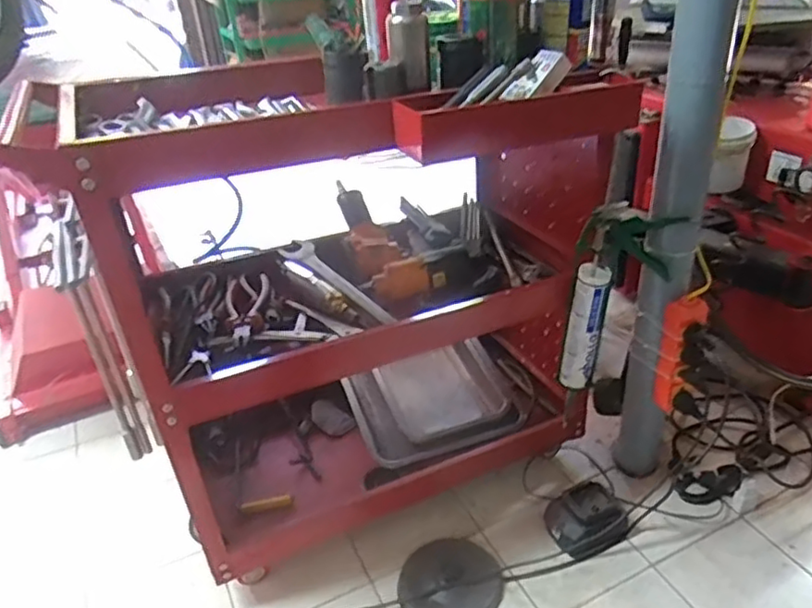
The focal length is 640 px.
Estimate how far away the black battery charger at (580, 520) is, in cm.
105.7
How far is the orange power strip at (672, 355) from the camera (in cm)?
101.2
